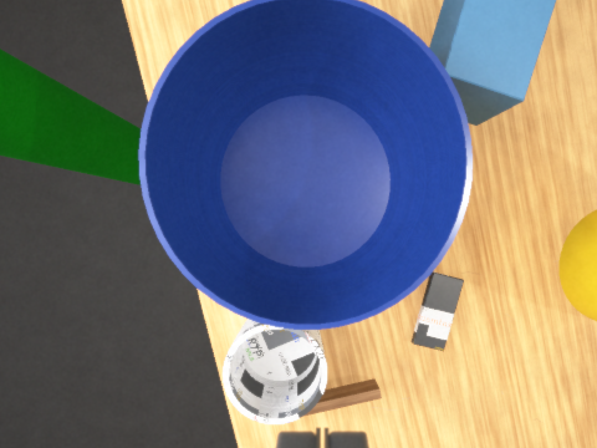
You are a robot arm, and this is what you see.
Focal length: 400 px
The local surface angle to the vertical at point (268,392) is 1 degree.
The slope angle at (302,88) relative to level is 61 degrees.
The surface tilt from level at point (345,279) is 71 degrees.
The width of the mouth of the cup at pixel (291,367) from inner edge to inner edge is 62 millimeters.
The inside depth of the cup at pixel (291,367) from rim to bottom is 63 millimeters.
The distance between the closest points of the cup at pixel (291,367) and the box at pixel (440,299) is 76 millimeters.
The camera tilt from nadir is 1 degree.
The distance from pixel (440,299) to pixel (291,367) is 136 millimeters.
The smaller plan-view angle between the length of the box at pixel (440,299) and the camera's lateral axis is 76 degrees.
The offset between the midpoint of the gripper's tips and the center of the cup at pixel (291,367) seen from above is 54 millimeters.
